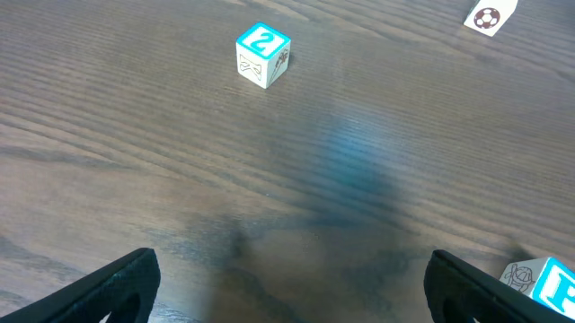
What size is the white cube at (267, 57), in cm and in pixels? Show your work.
Actual size ≈ 4.3 cm
Edge pixels: (237, 39), (286, 68)
Size in pixels = √((286 - 237)² + (68 - 39)²) = 57 px
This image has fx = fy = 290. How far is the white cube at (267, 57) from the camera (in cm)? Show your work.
Depth = focal length · actual size / size in pixels = 290 · 4.3 / 57 = 21.9 cm
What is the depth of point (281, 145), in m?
0.207
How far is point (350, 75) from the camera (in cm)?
24.4
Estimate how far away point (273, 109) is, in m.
0.220
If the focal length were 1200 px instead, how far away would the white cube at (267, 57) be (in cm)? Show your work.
Depth = focal length · actual size / size in pixels = 1200 · 4.3 / 57 = 90.5 cm
